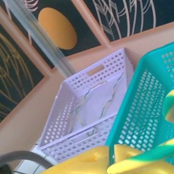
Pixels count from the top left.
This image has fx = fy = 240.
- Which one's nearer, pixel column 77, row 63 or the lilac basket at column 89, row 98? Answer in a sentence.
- Between the lilac basket at column 89, row 98 and pixel column 77, row 63, the nearer to the camera turns out to be the lilac basket at column 89, row 98.
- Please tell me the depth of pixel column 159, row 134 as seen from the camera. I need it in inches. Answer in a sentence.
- In this image, the depth of pixel column 159, row 134 is roughly 19.6 in.
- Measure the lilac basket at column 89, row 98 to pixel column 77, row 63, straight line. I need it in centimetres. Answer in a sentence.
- The distance of the lilac basket at column 89, row 98 from pixel column 77, row 63 is about 21.1 cm.
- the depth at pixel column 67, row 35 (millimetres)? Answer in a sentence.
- Pixel column 67, row 35 lies at roughly 894 mm from the camera.
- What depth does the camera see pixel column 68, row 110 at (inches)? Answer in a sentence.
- Measured from the camera, pixel column 68, row 110 is 31.7 in away.
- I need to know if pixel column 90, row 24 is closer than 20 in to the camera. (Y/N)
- N.
